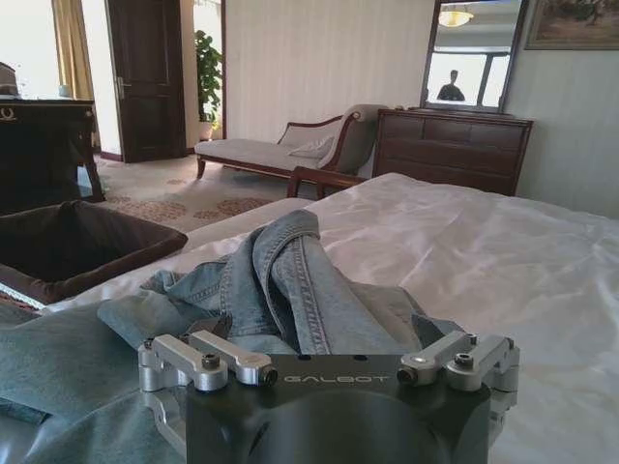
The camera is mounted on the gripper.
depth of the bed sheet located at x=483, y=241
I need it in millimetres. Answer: 1029 mm
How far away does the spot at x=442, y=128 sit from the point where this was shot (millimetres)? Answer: 2996 mm
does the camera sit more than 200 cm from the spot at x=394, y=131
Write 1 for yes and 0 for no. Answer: 1
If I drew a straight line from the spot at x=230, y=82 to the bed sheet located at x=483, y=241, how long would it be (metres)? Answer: 4.169 m
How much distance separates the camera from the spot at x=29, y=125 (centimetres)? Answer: 265.6 cm
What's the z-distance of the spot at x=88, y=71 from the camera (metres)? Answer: 4.240 m
